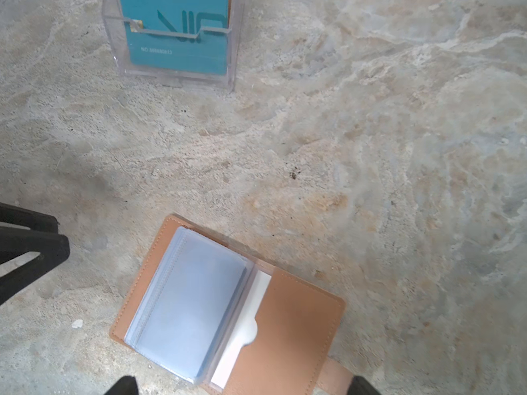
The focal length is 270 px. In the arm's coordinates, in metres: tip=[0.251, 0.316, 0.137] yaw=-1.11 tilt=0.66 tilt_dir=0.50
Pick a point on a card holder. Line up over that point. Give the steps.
Card holder: at (276, 375)
Where the gripper would land: (238, 338)
Error right in the picture ≈ 0.027 m
Error up in the picture ≈ -0.024 m
Picture right, in the arm's axes = (cos(yaw), sin(yaw)) = (cos(-1.11), sin(-1.11)) = (0.445, -0.896)
Picture up, in the arm's axes = (-sin(yaw), cos(yaw)) = (0.896, 0.445)
Move = error right × picture right + error up × picture up = 0.027 × (0.445, -0.896) + (-0.024) × (0.896, 0.445) = (-0.009, -0.035) m
New position = tip + move = (0.251, 0.316) + (-0.009, -0.035) = (0.242, 0.281) m
Distance to move = √((-0.009)² + (-0.035)²) = 0.036 m
Lined up to begin with (within 0.02 m)? 0.036 ≥ 0.02, so no
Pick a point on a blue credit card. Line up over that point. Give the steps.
Blue credit card: at (166, 5)
Where the gripper would land: (238, 338)
Error right in the picture ≈ -0.056 m
Error up in the picture ≈ 0.243 m
Picture right, in the arm's axes = (cos(yaw), sin(yaw)) = (cos(-1.11), sin(-1.11)) = (0.445, -0.896)
Picture up, in the arm's axes = (-sin(yaw), cos(yaw)) = (0.896, 0.445)
Move = error right × picture right + error up × picture up = -0.056 × (0.445, -0.896) + 0.243 × (0.896, 0.445) = (0.193, 0.158) m
New position = tip + move = (0.251, 0.316) + (0.193, 0.158) = (0.444, 0.474) m
Distance to move = √(0.193² + 0.158²) = 0.249 m
Lined up to begin with (within 0.02 m)? 0.249 ≥ 0.02, so no
